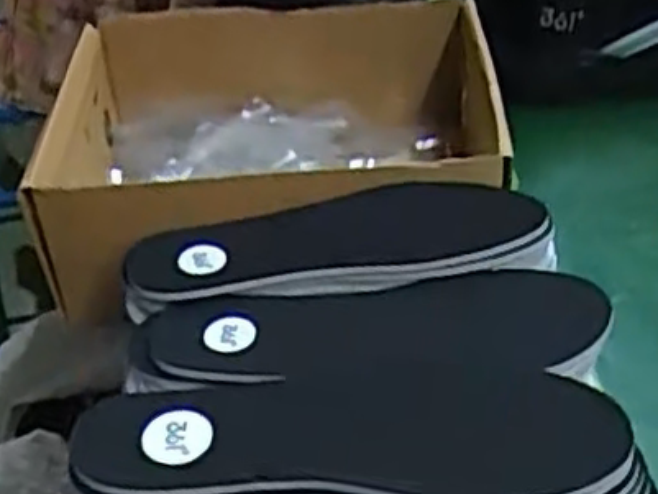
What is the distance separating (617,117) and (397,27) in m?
0.240

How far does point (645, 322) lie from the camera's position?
2.113ft

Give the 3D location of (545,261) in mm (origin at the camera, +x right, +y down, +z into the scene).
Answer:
(107, 7, 523)

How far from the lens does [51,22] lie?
1270mm

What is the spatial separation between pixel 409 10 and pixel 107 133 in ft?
0.719

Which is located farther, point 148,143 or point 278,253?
point 148,143

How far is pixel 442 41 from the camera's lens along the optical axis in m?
0.704

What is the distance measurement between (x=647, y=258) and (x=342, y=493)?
378 millimetres

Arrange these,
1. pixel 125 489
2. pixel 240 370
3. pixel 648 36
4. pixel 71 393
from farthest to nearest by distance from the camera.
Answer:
pixel 71 393
pixel 648 36
pixel 240 370
pixel 125 489

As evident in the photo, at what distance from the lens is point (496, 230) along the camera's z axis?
1.691 ft

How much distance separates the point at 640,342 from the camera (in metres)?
0.626

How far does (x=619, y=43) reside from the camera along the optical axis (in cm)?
84.9

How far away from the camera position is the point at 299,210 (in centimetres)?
54.8

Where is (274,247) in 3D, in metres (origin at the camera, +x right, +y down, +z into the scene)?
(-0.026, 0.000, 0.519)

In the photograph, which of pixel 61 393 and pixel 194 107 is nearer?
pixel 194 107

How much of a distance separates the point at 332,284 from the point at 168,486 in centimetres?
14.4

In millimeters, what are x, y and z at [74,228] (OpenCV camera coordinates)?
(-138, -10, 576)

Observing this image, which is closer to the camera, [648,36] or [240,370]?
[240,370]

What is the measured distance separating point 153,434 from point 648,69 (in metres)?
0.602

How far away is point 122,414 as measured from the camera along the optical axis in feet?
1.378

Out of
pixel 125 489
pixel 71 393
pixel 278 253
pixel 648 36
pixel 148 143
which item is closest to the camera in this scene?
pixel 125 489

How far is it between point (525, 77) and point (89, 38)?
333 mm

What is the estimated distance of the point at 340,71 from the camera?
72.3 centimetres
